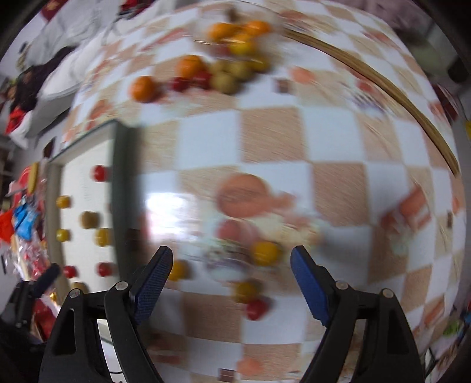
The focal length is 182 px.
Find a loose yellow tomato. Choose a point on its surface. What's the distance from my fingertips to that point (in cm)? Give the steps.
Where the fingertips would meet: at (232, 251), depth ≈ 12.9 cm
Loose yellow tomato: at (265, 253), depth ≈ 14.3 cm
Ahead = object depth - fingertip depth = 14.3 - 12.9 = 1.4 cm
Right of the fingertips ≈ 2.7 cm
Down from the fingertips ≈ 0.6 cm
Straight-line distance = √(ahead² + right² + down²) = √(1.4² + 2.7² + 0.6²) = 3.1 cm
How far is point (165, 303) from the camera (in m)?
0.170
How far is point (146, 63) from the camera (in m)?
0.213
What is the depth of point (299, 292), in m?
0.148
